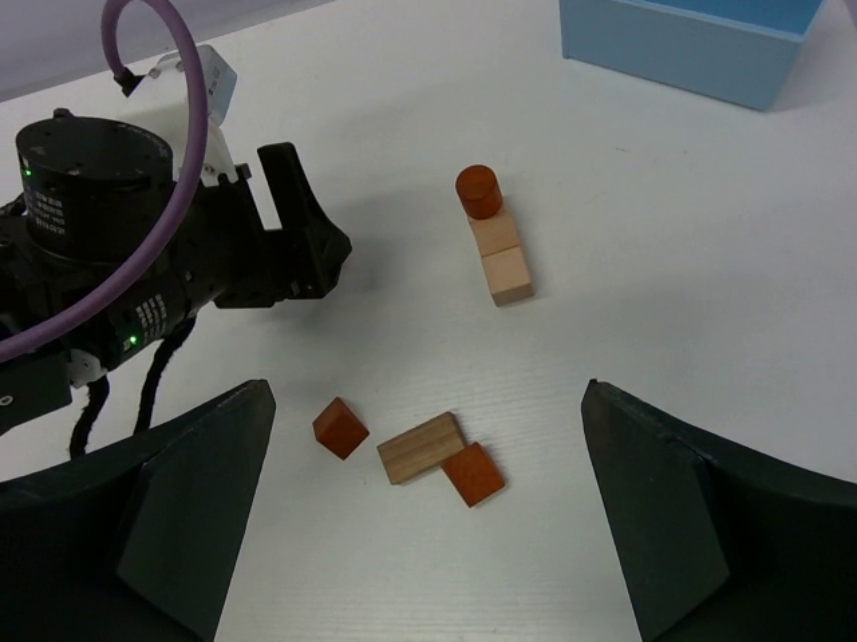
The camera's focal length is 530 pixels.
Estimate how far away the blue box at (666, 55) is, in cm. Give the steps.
True size ≈ 17.0 cm
Opposite edges: (563, 55), (798, 55)
Size in pixels = 798 - 563 = 235 px
Depth = focal length × true size / size in pixels = 530 × 17.0 / 235 = 38.3 cm
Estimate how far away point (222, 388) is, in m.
0.442
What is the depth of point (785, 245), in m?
0.355
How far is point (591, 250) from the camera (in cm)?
39.0
